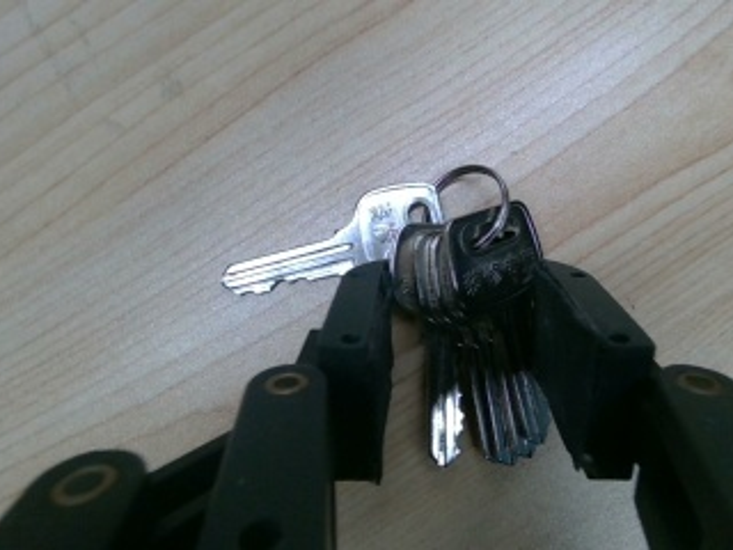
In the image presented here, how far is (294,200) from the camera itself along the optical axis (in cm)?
11.6

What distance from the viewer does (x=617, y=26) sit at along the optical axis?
11.0 cm

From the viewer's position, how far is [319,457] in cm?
5.8

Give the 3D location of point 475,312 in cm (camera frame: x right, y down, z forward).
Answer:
(2.0, 0.7, 8.9)

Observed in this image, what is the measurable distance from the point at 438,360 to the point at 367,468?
24 millimetres

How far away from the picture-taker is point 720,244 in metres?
0.105

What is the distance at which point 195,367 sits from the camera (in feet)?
0.382

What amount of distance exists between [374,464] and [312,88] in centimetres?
8.4

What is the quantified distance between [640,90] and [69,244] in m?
0.137

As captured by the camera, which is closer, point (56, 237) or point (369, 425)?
point (369, 425)

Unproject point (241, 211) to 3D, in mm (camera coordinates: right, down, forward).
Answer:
(-28, -14, 117)

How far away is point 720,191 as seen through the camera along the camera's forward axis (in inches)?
4.16

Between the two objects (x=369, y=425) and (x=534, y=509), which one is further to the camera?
(x=534, y=509)

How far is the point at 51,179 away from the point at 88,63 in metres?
0.029

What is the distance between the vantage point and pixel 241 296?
0.116m

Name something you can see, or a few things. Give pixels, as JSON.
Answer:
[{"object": "silver ring", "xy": [475, 195]}]

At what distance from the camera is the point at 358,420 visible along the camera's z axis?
0.247ft
